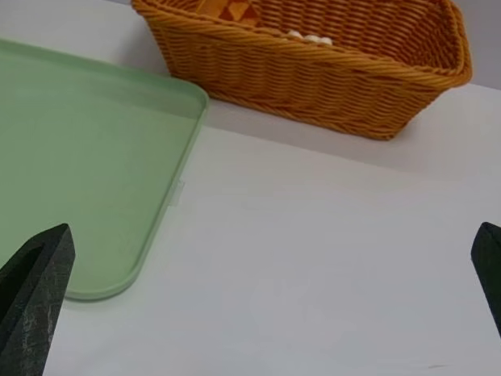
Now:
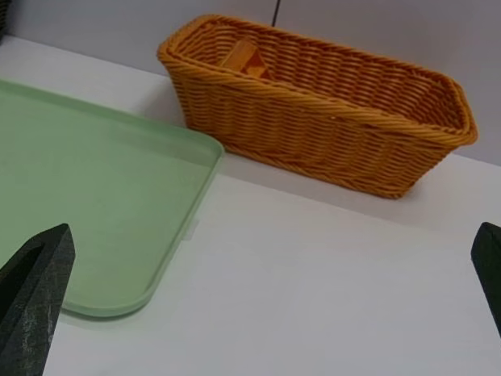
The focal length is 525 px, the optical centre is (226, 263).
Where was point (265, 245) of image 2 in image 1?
[253, 205]
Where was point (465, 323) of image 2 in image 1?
[450, 275]
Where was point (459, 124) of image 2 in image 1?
[453, 60]
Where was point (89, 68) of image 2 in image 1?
[65, 7]
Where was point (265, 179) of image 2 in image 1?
[252, 128]
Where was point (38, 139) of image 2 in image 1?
[17, 100]
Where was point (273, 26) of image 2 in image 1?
out of view
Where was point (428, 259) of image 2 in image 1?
[418, 207]
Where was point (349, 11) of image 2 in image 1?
out of view
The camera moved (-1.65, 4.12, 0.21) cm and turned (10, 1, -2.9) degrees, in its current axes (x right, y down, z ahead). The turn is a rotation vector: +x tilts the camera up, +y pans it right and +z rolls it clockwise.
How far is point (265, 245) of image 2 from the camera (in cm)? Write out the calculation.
Match in image 1: (253, 205)
Lens distortion: small
With the camera's turn undone = (253, 205) rotated by (-10, -1, 2.9) degrees = (244, 298)
Disparity in y = 298 - 245 = 53 px
Pixels from centre = 298 - 263 = 35 px
Depth = (focal length * move down - pixels from centre * move ahead) / disparity = (525 * 4.12 - 35 * 0.21) / 53 = (2163 - 7.35) / 53 = 2155.65 / 53 = 40.7 cm
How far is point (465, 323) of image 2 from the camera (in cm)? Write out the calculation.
Match in image 1: (450, 275)
Lens distortion: small
With the camera's turn undone = (450, 275) rotated by (-10, -1, 2.9) degrees = (441, 379)
Disparity in y = 379 - 323 = 56 px
Pixels from centre = 379 - 263 = 116 px
Depth = (focal length * move down - pixels from centre * move ahead) / disparity = (525 * 4.12 - 116 * 0.21) / 56 = (2163 - 24.36) / 56 = 2138.64 / 56 = 38.2 cm
